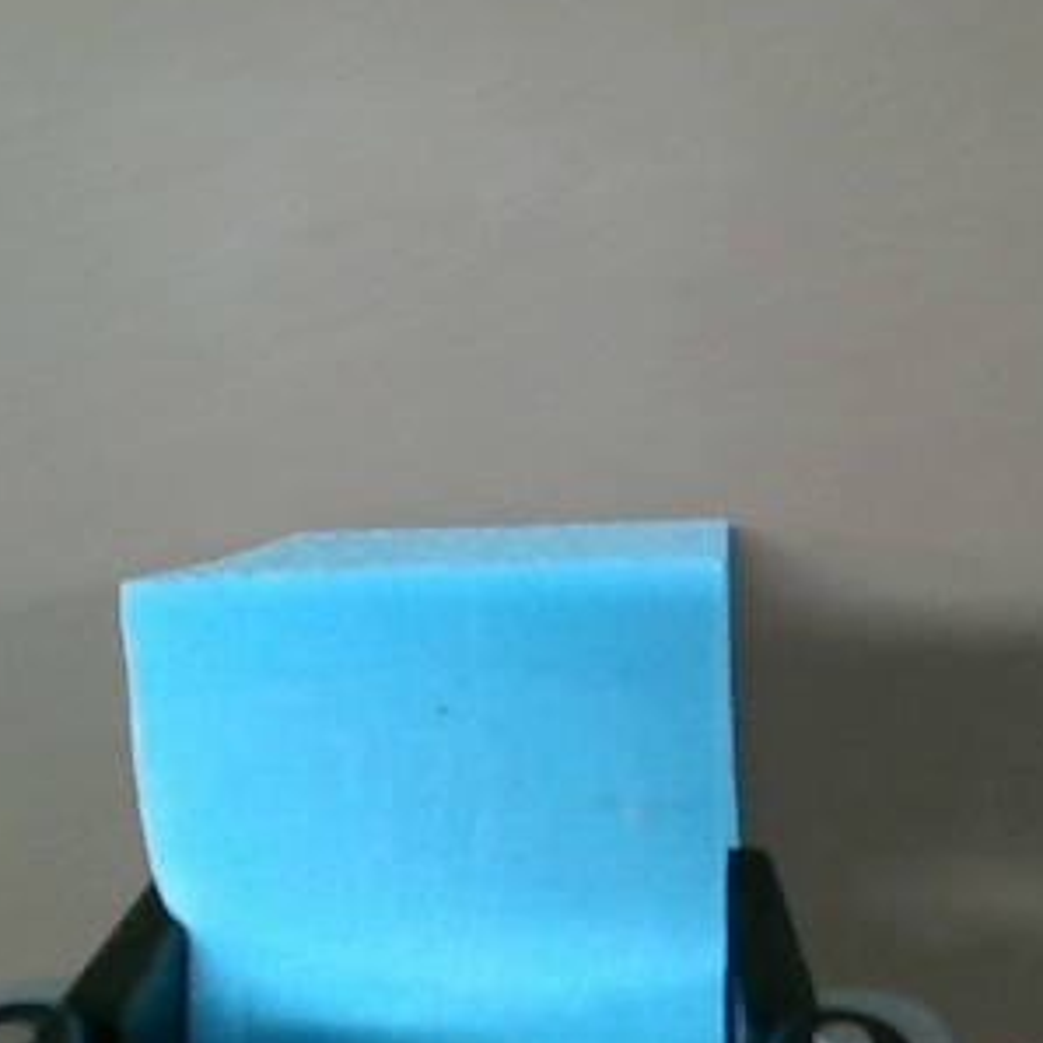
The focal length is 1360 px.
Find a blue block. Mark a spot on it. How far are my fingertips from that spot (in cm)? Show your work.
Where the fingertips would meet: at (479, 915), depth ≈ 16.4 cm
Blue block: at (432, 757), depth ≈ 12.9 cm
Ahead = object depth - fingertip depth = 12.9 - 16.4 = -3.5 cm
Right of the fingertips ≈ -0.2 cm
Down from the fingertips ≈ -2.8 cm
Straight-line distance = √(ahead² + right² + down²) = √((-3.5)² + (-0.2)² + (-2.8)²) = 4.5 cm
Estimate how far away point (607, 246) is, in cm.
19.1
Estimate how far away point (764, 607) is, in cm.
18.7
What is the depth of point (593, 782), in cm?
12.8
